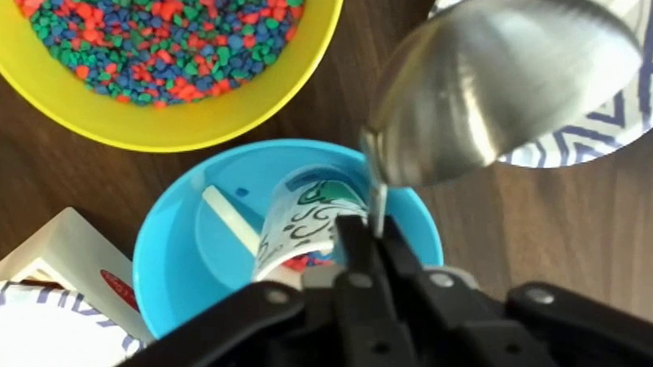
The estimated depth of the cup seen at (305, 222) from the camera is 11.5 inches.
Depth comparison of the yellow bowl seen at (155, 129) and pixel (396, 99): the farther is the yellow bowl seen at (155, 129).
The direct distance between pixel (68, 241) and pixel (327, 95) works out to 7.1 inches.
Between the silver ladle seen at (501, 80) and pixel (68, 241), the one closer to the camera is the silver ladle seen at (501, 80).
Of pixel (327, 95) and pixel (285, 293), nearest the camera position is pixel (285, 293).
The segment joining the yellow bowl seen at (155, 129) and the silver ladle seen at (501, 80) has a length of 8.3 inches.
